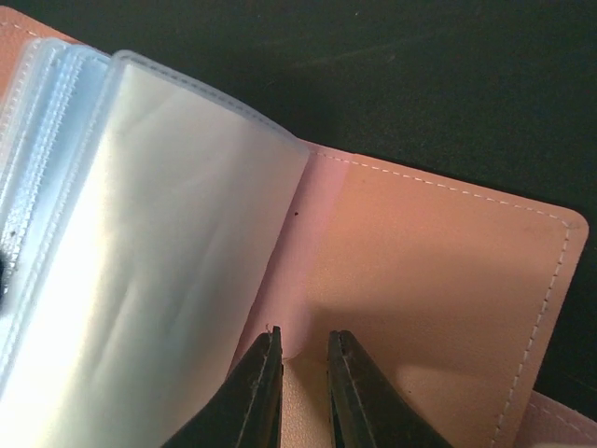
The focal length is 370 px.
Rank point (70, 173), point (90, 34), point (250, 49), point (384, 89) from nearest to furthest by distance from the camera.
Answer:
point (70, 173) → point (384, 89) → point (250, 49) → point (90, 34)

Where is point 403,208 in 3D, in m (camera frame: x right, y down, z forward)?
(0.029, -0.004, 0.098)

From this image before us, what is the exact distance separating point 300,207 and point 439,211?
0.039 metres

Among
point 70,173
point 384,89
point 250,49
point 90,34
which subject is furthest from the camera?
point 90,34

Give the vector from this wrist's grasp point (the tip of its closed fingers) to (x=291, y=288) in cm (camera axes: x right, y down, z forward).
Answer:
(-0.4, -1.5, 1.2)

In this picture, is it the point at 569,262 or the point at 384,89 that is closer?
the point at 569,262

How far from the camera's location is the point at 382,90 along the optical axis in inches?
4.18

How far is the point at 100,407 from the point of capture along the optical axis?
8.4 centimetres

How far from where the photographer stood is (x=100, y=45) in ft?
0.522

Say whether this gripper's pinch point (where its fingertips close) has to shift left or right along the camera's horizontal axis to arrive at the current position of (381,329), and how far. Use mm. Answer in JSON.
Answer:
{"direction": "right", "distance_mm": 20}

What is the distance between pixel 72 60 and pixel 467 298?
0.108 m

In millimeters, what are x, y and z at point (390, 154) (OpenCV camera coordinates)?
(27, -20, 102)

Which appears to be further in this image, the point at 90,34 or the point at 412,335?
the point at 90,34

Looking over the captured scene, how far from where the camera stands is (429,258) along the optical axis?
93 millimetres

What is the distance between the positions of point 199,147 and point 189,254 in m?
0.025

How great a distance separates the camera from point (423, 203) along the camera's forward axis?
9.6 centimetres

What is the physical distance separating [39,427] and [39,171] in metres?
0.059

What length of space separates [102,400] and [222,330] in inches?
1.26

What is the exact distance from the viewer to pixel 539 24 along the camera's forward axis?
0.093m

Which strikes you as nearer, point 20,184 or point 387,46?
point 20,184

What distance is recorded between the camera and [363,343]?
0.097m

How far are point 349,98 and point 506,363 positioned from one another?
0.268ft

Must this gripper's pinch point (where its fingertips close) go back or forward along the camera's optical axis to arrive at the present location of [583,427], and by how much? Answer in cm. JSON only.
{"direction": "back", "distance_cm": 1.8}

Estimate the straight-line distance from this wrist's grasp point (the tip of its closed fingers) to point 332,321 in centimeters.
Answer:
1.2

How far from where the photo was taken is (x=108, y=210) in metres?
0.079

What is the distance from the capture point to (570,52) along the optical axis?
0.292 feet

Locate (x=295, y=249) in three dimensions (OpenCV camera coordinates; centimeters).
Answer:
(0.0, 0.7, 10.9)
